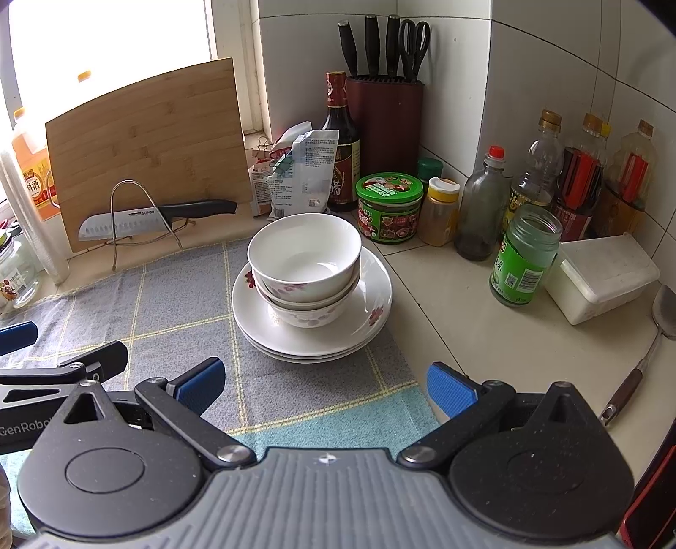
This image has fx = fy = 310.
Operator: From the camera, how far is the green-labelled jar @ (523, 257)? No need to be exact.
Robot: 0.32 meters
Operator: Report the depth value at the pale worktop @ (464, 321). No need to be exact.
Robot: 0.37 meters
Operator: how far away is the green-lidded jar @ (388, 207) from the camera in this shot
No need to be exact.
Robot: 0.43 meters
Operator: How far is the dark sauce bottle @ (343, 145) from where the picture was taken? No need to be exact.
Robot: 0.45 meters
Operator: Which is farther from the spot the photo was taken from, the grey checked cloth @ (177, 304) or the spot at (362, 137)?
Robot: The spot at (362, 137)
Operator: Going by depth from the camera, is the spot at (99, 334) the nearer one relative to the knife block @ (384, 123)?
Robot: Yes
